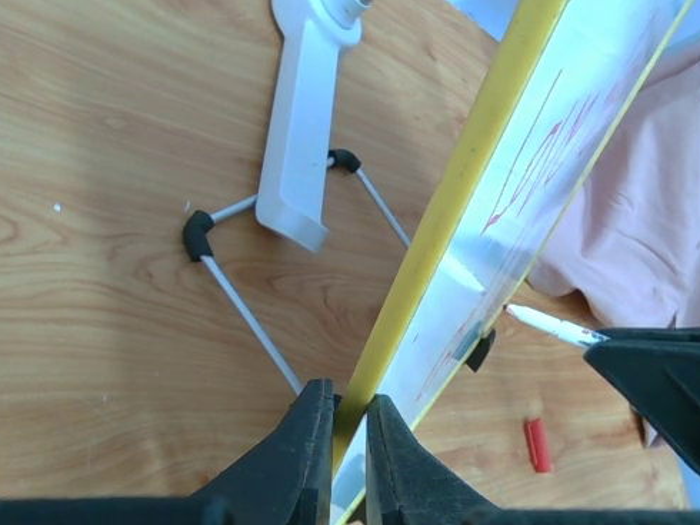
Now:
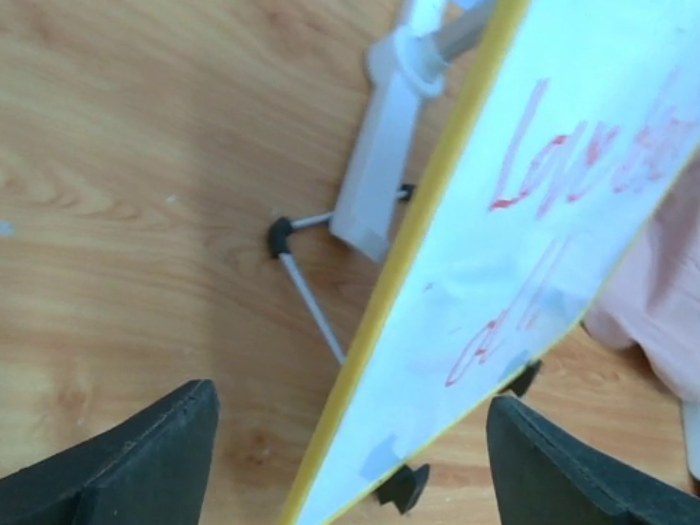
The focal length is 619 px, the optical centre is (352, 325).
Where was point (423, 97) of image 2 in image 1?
[341, 47]
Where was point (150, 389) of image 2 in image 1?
[65, 454]
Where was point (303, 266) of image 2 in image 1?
[229, 265]
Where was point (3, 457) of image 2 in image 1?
out of view
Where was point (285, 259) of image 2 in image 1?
[207, 262]
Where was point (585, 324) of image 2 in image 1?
[528, 278]
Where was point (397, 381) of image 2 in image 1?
hidden
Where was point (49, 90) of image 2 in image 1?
out of view
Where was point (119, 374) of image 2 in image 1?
[21, 444]
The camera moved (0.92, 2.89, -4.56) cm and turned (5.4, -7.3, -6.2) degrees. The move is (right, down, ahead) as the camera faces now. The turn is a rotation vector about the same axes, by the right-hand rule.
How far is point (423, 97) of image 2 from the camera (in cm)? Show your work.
In image 1: (341, 47)
Lens distortion: small
Without the rotation = (341, 47) rotated by (-5.4, 7.3, 6.2) degrees = (445, 117)
Disparity in x = 445 - 423 = 22 px
Pixels from centre = 445 - 352 = 93 px
Depth = (focal length * move right - pixels from centre * move ahead) / disparity = (619 * 0.92 - 93 * (-4.56)) / 22 = (569.48 - (-424.08)) / 22 = 993.56 / 22 = 45.2 cm
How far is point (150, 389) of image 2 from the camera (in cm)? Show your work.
In image 1: (65, 454)
Lens distortion: small
Without the rotation = (65, 454) rotated by (-5.4, 7.3, 6.2) degrees = (136, 481)
Disparity in y = 481 - 389 = 92 px
Pixels from centre = 481 - 325 = 156 px
Depth = (focal length * move down - pixels from centre * move ahead) / disparity = (619 * 2.89 - 156 * (-4.56)) / 92 = (1788.91 - (-711.36)) / 92 = 2500.27 / 92 = 27.2 cm
